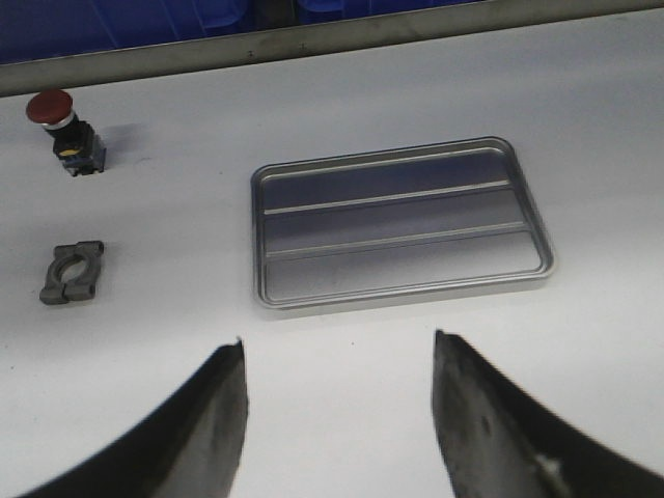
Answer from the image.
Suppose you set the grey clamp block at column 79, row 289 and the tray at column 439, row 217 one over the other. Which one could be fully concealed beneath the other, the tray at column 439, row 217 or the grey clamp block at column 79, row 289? The grey clamp block
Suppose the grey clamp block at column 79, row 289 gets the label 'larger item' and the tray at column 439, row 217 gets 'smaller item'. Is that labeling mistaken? Yes
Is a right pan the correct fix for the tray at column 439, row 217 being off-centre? Yes
